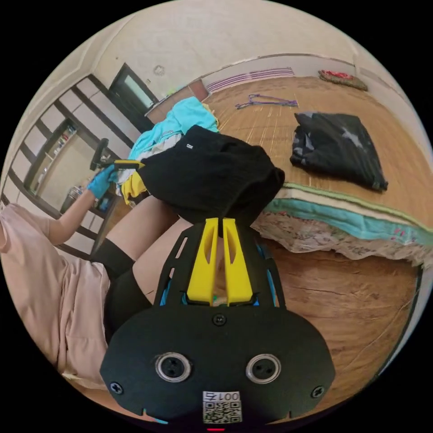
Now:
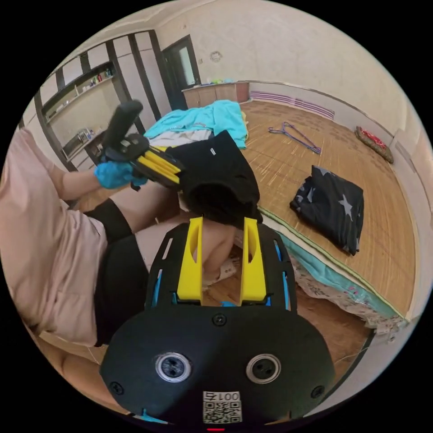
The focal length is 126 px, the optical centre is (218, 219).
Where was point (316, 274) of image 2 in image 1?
[357, 231]
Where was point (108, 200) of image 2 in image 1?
[105, 240]
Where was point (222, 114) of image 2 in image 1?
[184, 113]
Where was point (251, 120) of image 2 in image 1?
[216, 108]
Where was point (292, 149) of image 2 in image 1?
[267, 112]
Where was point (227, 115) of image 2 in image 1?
[189, 112]
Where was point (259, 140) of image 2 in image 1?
[231, 119]
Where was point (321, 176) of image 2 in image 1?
[309, 119]
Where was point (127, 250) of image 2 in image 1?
[126, 285]
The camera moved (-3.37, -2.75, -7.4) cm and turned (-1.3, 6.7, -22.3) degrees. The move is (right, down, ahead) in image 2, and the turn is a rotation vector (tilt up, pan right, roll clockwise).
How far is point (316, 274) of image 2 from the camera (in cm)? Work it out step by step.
In image 1: (357, 231)
Lens distortion: too large to triangulate
Estimated depth ≈ 28.6 cm
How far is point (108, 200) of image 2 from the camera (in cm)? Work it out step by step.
In image 1: (105, 240)
Lens distortion: too large to triangulate
Estimated depth ≈ 37.7 cm
